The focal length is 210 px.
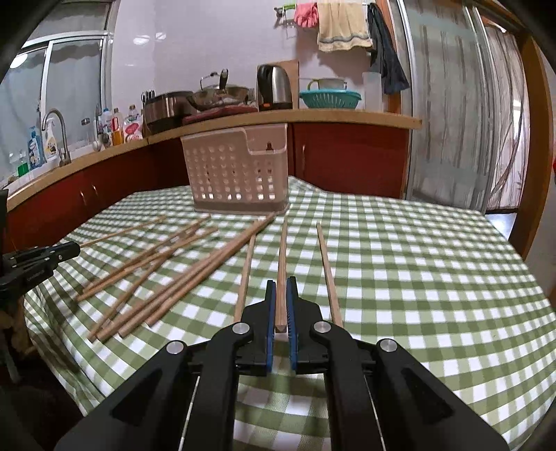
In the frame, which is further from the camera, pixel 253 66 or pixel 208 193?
pixel 253 66

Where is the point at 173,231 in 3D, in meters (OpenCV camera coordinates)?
(-0.179, -0.005, 0.328)

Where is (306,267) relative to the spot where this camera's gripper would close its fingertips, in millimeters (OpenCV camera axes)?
(28, 0, 102)

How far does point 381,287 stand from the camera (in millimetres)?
194

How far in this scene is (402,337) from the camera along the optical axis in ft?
0.46

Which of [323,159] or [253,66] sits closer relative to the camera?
[323,159]

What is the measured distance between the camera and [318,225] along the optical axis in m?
0.31

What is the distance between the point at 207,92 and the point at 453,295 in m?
1.09

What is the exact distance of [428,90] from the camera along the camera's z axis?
906mm

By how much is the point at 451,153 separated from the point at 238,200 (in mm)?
1538

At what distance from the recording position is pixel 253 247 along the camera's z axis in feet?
0.88

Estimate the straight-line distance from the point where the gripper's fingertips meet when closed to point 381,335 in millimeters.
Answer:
95

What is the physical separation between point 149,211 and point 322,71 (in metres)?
1.12

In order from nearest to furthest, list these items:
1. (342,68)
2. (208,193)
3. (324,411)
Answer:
1. (324,411)
2. (208,193)
3. (342,68)

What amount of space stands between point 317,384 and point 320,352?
3.07 inches

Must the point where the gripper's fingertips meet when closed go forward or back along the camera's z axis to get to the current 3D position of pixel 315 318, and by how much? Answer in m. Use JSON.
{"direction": "back", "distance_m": 0.043}

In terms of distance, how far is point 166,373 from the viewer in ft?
0.16

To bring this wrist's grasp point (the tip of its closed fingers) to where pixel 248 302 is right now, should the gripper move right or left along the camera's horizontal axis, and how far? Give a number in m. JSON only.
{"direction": "left", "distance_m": 0.030}

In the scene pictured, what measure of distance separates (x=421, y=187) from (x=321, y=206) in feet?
4.36

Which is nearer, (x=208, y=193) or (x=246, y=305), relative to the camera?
(x=246, y=305)

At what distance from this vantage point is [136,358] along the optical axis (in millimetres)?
128

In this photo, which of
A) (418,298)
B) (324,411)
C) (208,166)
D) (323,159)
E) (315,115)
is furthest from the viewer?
(323,159)

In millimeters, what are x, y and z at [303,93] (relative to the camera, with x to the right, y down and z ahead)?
(109, -633, 807)

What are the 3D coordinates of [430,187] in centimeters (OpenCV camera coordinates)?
(108.6, -33.9, 123.2)

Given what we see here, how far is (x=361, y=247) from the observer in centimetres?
25.7

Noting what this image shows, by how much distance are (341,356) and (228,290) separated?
16.3cm

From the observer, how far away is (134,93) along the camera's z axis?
106.5 centimetres
